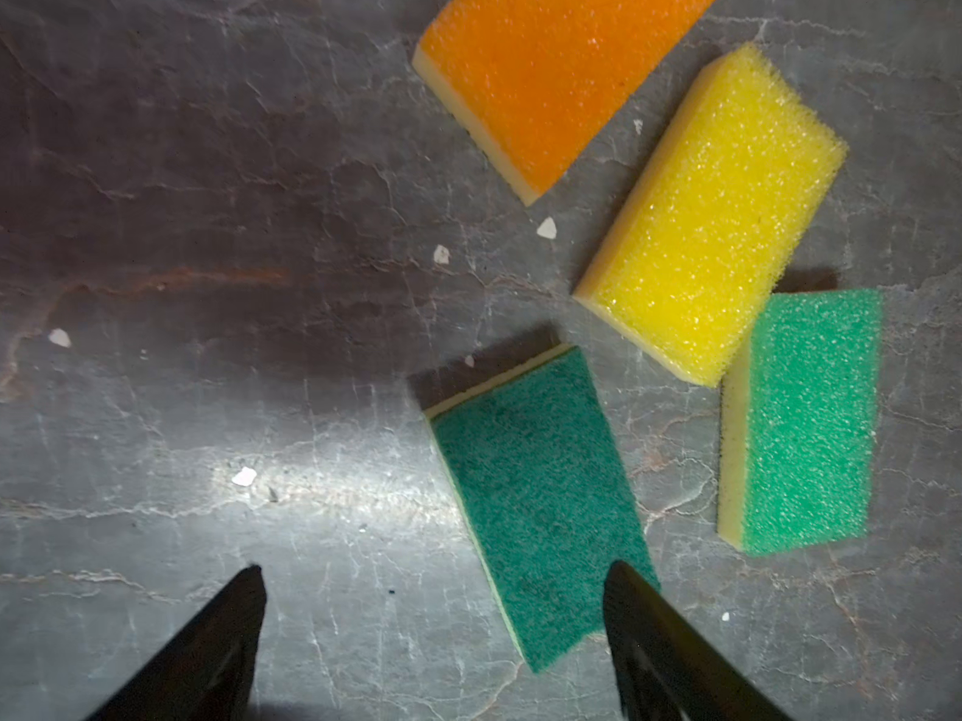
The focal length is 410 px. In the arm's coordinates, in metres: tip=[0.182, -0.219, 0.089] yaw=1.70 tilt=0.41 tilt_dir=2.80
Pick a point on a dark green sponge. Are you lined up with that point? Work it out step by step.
Dark green sponge: at (537, 490)
Where the gripper would land: (391, 460)
Gap right in the image ≈ 0.056 m
Gap up in the image ≈ -0.008 m
Image right, in the arm's axes = (cos(yaw), sin(yaw)) = (cos(1.70), sin(1.70)) = (-0.129, 0.992)
Image up, in the arm's axes = (-sin(yaw), cos(yaw)) = (-0.992, -0.129)
Move = gap right * image right + gap up * image up = 0.056 * (-0.129, 0.992) + (-0.008) * (-0.992, -0.129) = (0.001, 0.057) m
New position = tip + move = (0.182, -0.219) + (0.001, 0.057) = (0.183, -0.162) m
Length of the move = sqrt(0.001^2 + 0.057^2) = 0.057 m
Lined up (within 0.02 m)? 0.057 >= 0.02, so no
